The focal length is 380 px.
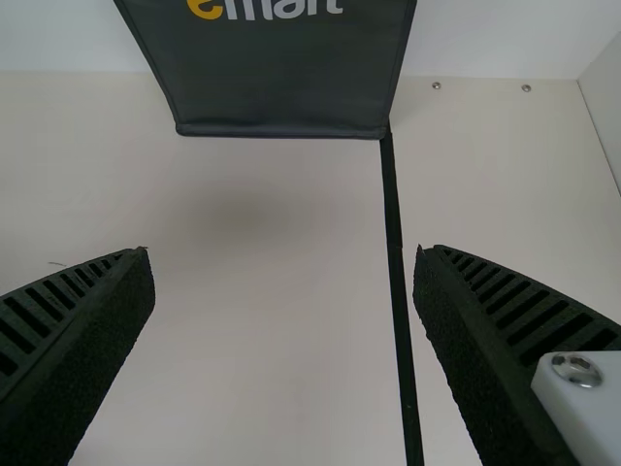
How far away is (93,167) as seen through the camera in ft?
1.68

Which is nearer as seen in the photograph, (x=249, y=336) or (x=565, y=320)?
(x=565, y=320)

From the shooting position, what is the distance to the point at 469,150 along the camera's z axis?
53.0cm

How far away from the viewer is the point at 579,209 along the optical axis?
0.49 metres

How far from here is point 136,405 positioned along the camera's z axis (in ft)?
1.28

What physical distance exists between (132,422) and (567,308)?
0.42 metres

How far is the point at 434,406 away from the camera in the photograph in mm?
392

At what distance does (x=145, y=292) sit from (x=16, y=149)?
22.35 inches

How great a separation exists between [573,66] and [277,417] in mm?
640

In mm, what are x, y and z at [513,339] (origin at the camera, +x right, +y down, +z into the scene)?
(40, 21, 75)

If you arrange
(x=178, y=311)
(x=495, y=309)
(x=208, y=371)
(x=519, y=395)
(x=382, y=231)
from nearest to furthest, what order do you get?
(x=519, y=395), (x=495, y=309), (x=208, y=371), (x=178, y=311), (x=382, y=231)

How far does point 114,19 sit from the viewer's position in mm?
511

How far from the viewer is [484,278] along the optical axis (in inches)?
3.71

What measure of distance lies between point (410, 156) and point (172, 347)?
38.5 cm

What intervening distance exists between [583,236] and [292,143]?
396mm

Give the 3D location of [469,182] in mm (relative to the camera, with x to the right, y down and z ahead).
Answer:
(211, -68, 509)

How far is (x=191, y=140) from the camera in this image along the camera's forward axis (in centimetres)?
53.3

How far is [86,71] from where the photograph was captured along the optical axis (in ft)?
1.93

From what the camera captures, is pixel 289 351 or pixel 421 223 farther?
pixel 421 223

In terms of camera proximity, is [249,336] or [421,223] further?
[421,223]

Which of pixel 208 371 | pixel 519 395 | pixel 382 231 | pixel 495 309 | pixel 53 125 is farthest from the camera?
pixel 53 125

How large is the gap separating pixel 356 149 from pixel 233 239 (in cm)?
20.9

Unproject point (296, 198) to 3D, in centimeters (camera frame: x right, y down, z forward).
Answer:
(-1.9, -4.4, 49.6)
